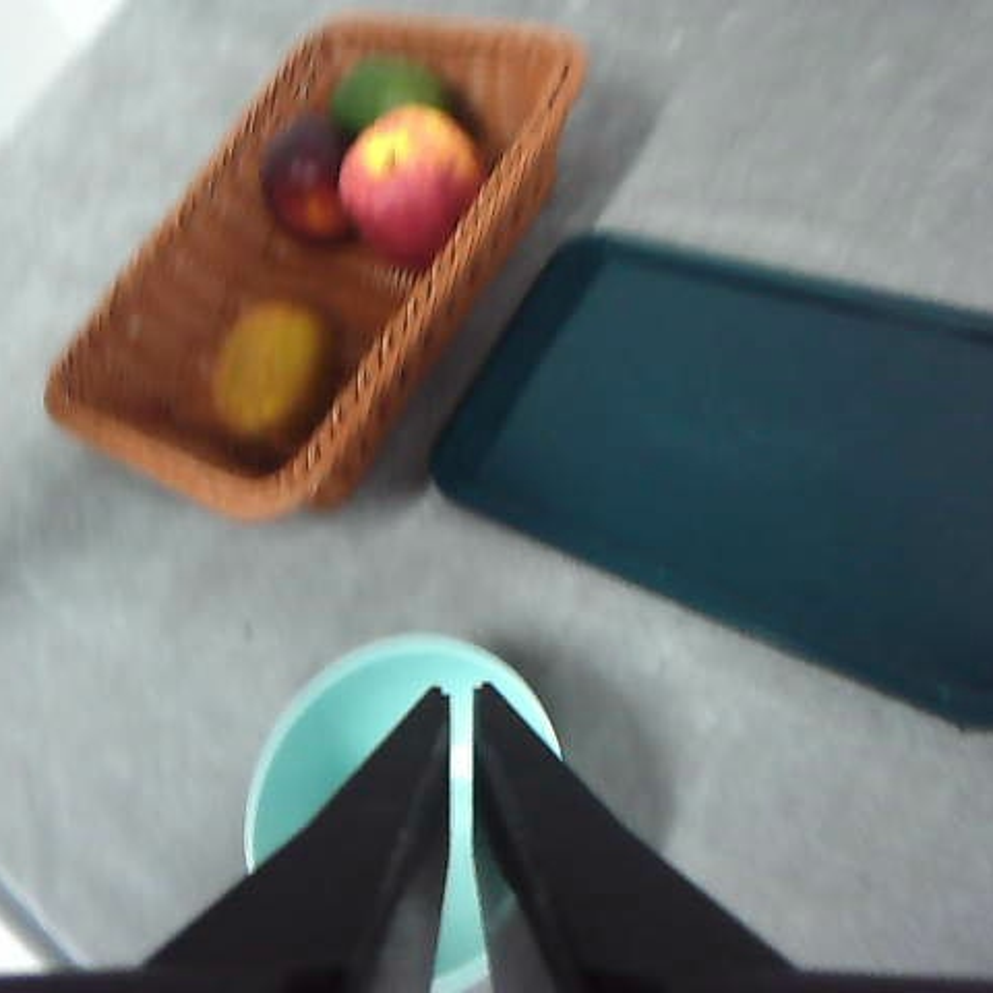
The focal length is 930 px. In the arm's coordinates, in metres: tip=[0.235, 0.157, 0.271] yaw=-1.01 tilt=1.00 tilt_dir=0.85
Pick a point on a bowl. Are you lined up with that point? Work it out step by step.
Bowl: pixel (321, 725)
Where the gripper would land if lowered vertically: (741, 949)
Offset right in the picture ~ -0.139 m
Offset up in the picture ~ 0.076 m
Picture right, in the arm's axes = (cos(yaw), sin(yaw)) = (cos(-1.01), sin(-1.01)) = (0.532, -0.847)
Picture up, in the arm's axes = (-sin(yaw), cos(yaw)) = (0.847, 0.532)
Move = offset right * picture right + offset up * picture up = -0.139 * (0.532, -0.847) + 0.076 * (0.847, 0.532) = (-0.010, 0.158) m
Goal = tip + move = (0.235, 0.157) + (-0.010, 0.158) = (0.225, 0.315) m
Distance to move = sqrt((-0.010)**2 + 0.158**2) = 0.158 m
Lined up (within 0.02 m)? 0.158 >= 0.02, so no
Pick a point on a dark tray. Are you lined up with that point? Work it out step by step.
Dark tray: pixel (770, 456)
Where the gripper would land if lowered vertically: (741, 949)
Offset right in the picture ~ 0.042 m
Offset up in the picture ~ 0.183 m
Picture right, in the arm's axes = (cos(yaw), sin(yaw)) = (cos(-1.01), sin(-1.01)) = (0.532, -0.847)
Picture up, in the arm's axes = (-sin(yaw), cos(yaw)) = (0.847, 0.532)
Move = offset right * picture right + offset up * picture up = 0.042 * (0.532, -0.847) + 0.183 * (0.847, 0.532) = (0.177, 0.062) m
Goal = tip + move = (0.235, 0.157) + (0.177, 0.062) = (0.412, 0.219) m
Distance to move = sqrt(0.177**2 + 0.062**2) = 0.188 m
Lined up (within 0.02 m)? 0.188 >= 0.02, so no
